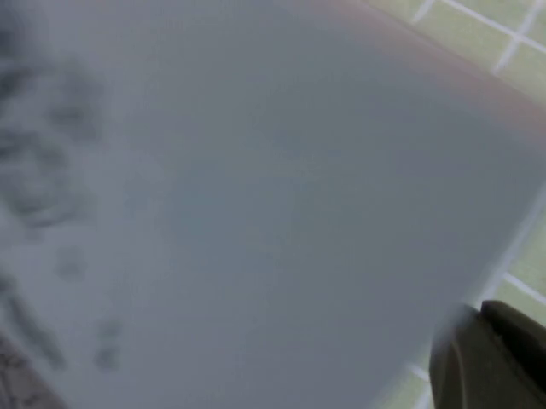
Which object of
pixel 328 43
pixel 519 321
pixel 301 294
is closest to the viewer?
pixel 519 321

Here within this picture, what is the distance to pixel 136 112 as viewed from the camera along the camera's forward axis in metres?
0.232

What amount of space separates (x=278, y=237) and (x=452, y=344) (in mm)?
113

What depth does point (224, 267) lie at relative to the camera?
0.198m

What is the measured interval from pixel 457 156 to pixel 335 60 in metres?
0.075

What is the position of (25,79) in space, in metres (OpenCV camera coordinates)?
(-0.113, -0.061, 0.239)

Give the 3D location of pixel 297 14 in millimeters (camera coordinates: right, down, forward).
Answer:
(14, -102, 268)

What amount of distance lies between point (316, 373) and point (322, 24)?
0.566 ft

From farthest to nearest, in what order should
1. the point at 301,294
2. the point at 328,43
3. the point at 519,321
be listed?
1. the point at 328,43
2. the point at 301,294
3. the point at 519,321

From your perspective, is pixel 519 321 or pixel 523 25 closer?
pixel 519 321

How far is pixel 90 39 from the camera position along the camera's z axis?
253 mm

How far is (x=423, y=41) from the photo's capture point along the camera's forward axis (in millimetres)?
261

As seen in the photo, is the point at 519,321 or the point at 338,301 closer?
the point at 519,321

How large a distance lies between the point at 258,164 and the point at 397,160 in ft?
0.196

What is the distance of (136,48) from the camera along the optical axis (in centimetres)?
25.1

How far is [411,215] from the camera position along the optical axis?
0.213m

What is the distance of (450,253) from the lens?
0.711 feet

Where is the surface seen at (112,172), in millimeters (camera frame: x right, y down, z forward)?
(-65, -16, 213)

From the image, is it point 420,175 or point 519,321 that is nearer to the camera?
point 519,321

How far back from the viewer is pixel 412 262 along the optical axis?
210 millimetres

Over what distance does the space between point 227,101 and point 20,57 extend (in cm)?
10.1

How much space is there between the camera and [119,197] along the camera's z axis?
0.207 m

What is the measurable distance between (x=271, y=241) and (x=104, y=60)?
0.123m
